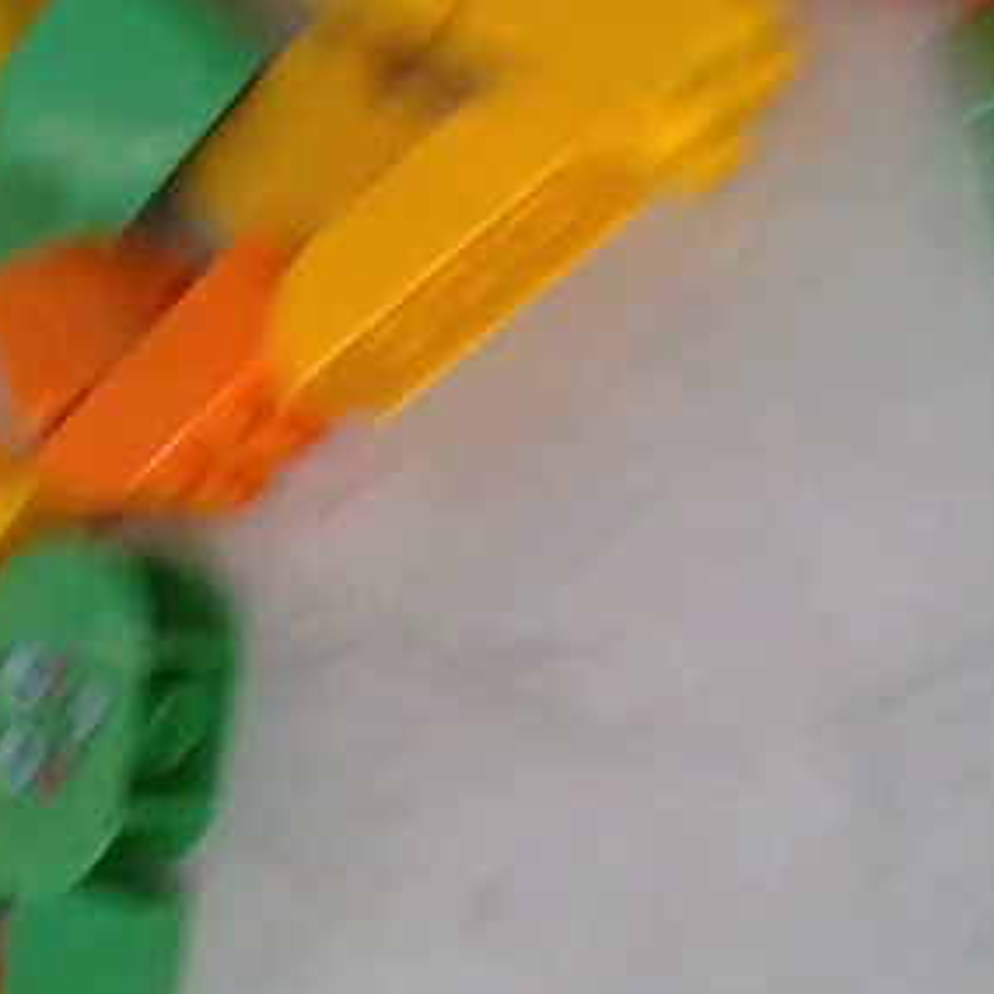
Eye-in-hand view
If the gripper drifted off the red-orange lego at <61, 313> and ended up over the yellow brick at <495, 204>, which way did it drift, left or right?

right

If the robot grabbed the yellow brick at <495, 204> when it meant to grab the red-orange lego at <61, 313>, did it err to the left or right?

right

